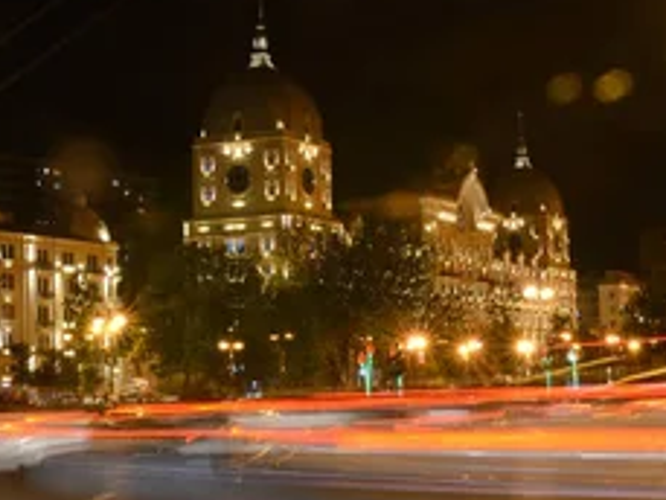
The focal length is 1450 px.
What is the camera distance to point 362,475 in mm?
24289

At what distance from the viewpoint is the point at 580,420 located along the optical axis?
34.0 metres

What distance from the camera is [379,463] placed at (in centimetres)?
2525

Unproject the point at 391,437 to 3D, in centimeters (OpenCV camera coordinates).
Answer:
(111, 354, 2761)

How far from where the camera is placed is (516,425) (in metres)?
30.8

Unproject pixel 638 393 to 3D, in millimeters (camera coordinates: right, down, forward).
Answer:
(12268, 5775, 58172)

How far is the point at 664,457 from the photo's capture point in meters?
22.8

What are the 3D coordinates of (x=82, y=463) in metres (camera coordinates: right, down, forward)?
(-5.10, 4.36, 30.04)

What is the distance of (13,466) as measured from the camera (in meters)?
30.0

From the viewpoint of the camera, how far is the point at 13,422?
146 ft

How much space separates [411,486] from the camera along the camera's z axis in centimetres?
2172

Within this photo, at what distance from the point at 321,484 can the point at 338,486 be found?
827 mm

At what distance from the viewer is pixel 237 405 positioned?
52.9 m
